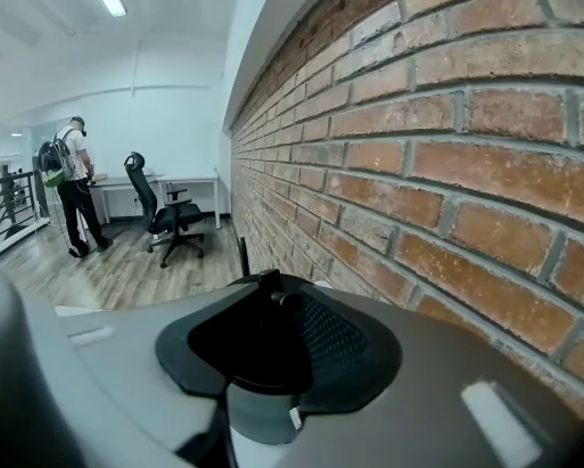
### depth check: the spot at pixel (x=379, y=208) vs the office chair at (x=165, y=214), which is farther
the office chair at (x=165, y=214)

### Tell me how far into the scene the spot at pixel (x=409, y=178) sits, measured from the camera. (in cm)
18.5 centimeters

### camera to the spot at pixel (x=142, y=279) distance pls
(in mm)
1176 millimeters

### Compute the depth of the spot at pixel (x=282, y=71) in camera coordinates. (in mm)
441 millimeters

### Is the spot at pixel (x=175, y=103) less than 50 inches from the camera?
no

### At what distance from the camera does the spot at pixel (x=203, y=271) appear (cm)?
142.1 centimeters

